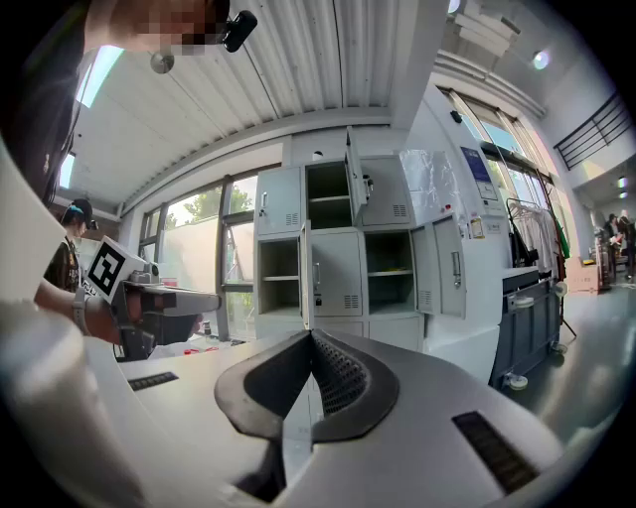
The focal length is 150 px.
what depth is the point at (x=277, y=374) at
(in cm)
6.8 cm
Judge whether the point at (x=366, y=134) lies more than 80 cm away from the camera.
yes
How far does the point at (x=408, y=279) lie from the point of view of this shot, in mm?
834 mm
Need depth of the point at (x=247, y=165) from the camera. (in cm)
171.6 cm
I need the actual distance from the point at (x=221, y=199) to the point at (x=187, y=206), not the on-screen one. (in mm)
912 mm
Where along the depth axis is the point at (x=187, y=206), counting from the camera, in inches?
79.4 in
